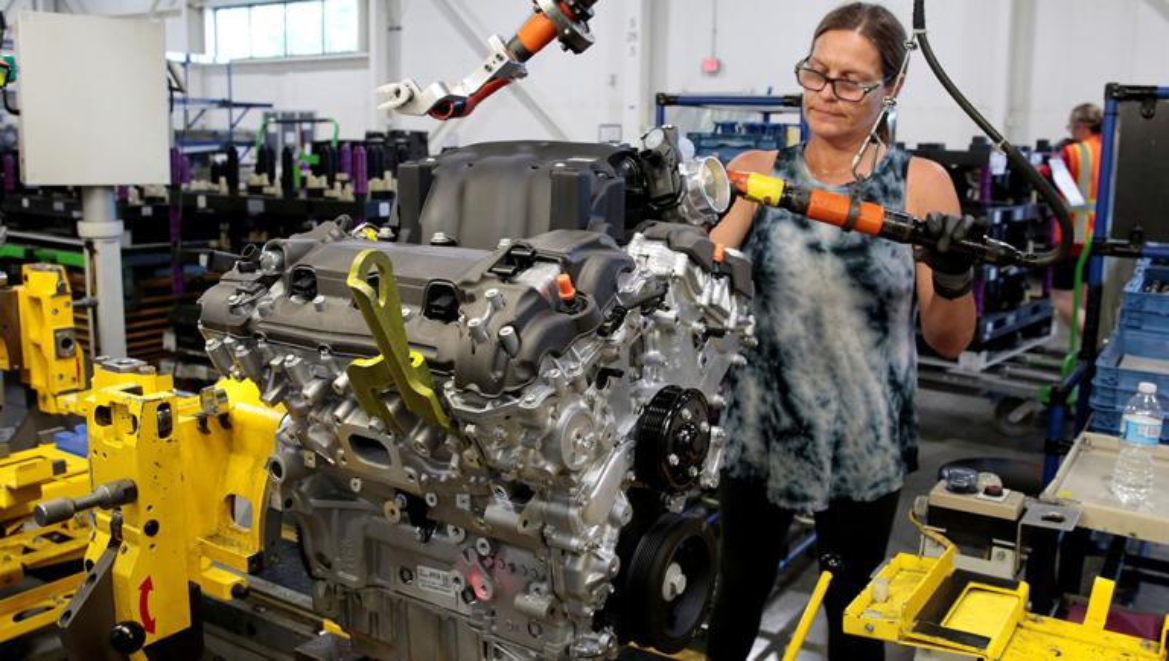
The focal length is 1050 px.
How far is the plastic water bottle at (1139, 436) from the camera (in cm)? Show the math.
Edge pixels: (1149, 382), (1127, 505)
Actual span ≈ 30.3 cm
Span in pixels = √((1149 − 1127)² + (505 − 382)²) = 125 px
Depth = focal length × actual span / span in pixels = 1050 × 30.3 / 125 = 254.5 cm
